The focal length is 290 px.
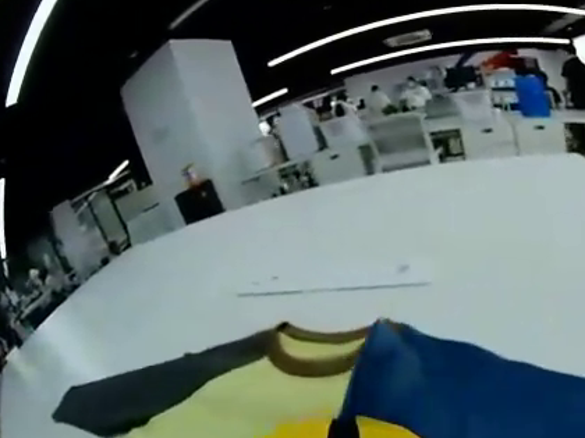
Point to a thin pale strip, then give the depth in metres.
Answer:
(334, 281), 0.380 metres

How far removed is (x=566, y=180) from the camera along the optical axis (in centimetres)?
41.4

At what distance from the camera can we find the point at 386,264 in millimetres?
370

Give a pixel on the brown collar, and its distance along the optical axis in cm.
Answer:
[314,348], 26.4 cm

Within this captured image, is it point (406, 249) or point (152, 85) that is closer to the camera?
point (406, 249)

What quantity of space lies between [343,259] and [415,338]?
214mm

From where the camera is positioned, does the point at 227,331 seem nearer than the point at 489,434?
No

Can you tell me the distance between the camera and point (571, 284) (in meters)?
0.192

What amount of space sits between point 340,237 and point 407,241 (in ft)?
0.441

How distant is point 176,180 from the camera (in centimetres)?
304.9

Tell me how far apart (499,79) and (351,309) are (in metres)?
5.679

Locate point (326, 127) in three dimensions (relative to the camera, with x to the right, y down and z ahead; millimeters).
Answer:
(257, -766, 2351)

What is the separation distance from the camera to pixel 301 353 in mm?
263

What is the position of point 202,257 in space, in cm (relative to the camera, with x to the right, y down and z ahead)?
(-23.6, 9.4, 74.5)

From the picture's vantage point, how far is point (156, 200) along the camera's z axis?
10.818 ft

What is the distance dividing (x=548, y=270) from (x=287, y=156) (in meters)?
2.446

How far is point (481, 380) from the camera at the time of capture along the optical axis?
154 mm

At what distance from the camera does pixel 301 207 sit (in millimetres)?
824

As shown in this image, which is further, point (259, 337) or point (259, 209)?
point (259, 209)

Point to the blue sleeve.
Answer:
[500,417]
